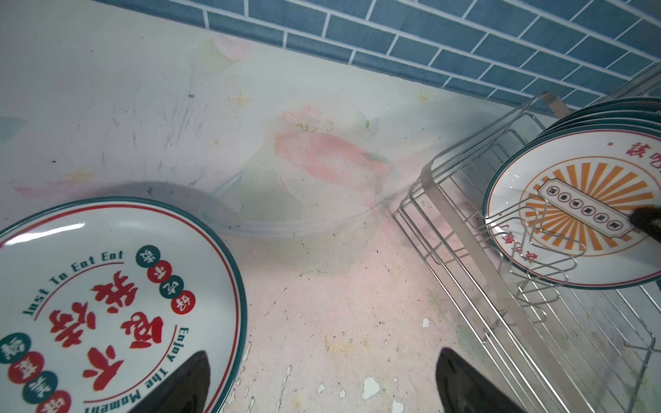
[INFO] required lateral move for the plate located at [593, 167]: right
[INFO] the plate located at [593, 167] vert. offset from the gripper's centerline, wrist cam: up 3.0 cm
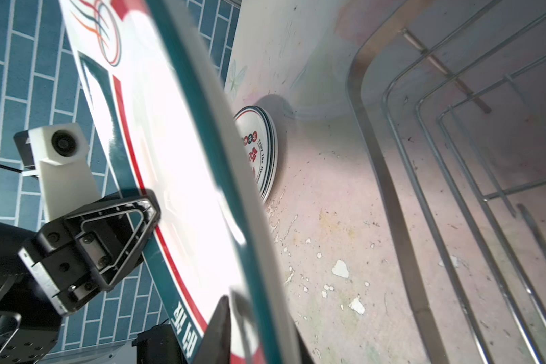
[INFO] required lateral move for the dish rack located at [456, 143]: right
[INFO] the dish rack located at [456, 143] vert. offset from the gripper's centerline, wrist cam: up 2.8 cm
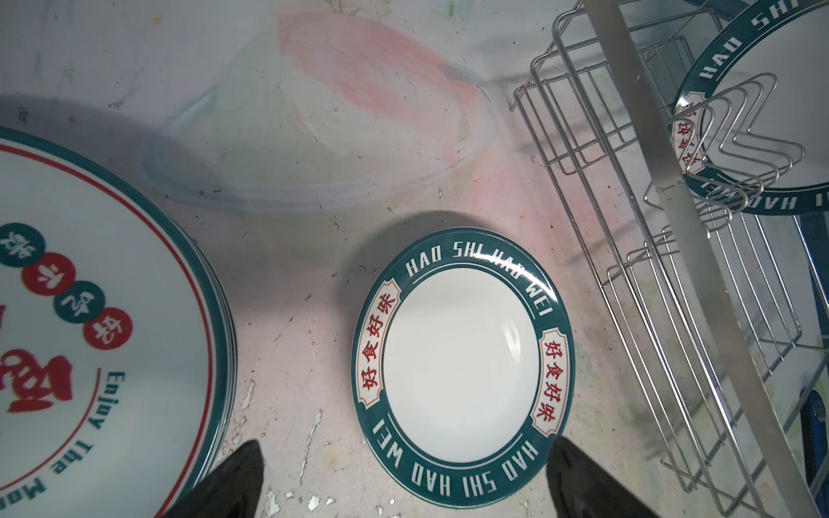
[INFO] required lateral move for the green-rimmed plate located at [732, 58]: right
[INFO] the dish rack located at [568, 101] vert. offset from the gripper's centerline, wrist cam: up 11.0 cm
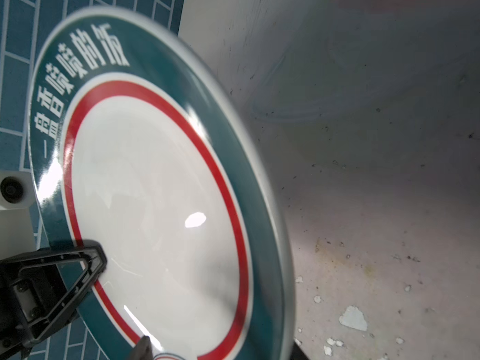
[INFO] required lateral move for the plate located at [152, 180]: left
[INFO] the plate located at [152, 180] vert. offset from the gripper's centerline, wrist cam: up 5.0 cm
